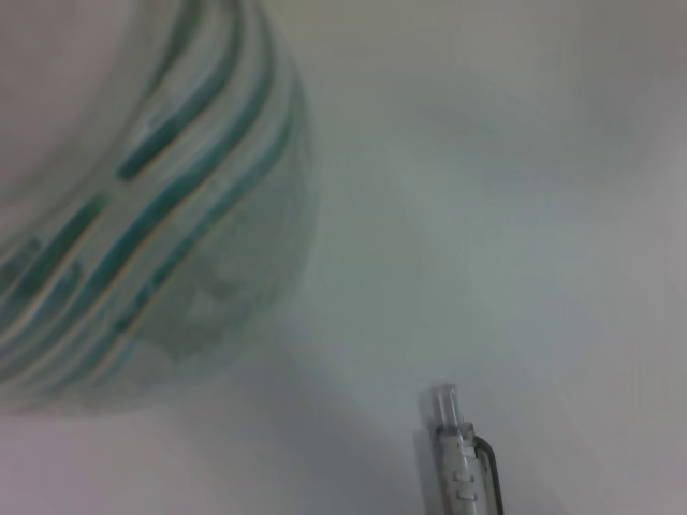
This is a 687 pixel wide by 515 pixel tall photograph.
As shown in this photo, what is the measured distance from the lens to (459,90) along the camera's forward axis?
223 millimetres

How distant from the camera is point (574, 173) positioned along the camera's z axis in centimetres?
22.7

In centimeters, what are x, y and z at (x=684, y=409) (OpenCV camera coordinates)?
(11.8, 5.0, 22.4)

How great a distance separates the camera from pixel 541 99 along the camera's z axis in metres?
0.227

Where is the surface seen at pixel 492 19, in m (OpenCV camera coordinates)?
(0.053, -0.082, 0.225)

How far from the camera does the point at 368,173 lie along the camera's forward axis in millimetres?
220

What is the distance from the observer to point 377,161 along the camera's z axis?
8.65 inches

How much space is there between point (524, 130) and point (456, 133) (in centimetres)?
2.4

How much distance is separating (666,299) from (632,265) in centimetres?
1.6

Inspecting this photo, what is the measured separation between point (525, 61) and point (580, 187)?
0.047 m

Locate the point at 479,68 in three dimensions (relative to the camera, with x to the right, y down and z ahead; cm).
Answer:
(4.9, -6.6, 22.5)

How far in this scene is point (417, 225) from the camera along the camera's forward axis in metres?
0.222

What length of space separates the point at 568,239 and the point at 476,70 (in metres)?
0.066

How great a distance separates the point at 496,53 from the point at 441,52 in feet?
0.063

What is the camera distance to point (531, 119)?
22.6 cm

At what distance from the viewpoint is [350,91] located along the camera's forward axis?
0.717ft

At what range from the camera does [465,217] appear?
224 millimetres

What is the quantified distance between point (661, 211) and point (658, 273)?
21mm
